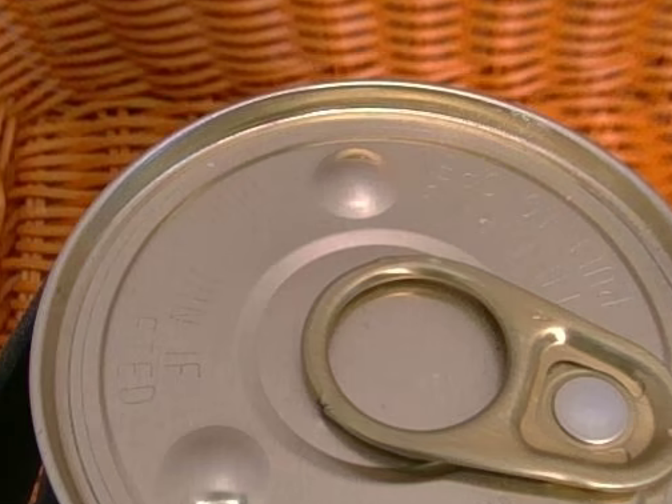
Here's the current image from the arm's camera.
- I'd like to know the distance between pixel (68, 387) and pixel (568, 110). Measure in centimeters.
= 20.5
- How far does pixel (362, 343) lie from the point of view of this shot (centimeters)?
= 8.4
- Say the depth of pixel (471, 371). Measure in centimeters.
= 8.4
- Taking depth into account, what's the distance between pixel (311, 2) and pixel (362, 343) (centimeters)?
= 16.1
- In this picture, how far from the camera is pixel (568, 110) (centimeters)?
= 25.6
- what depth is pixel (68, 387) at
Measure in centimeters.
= 8.0
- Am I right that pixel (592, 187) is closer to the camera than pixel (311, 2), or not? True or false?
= True
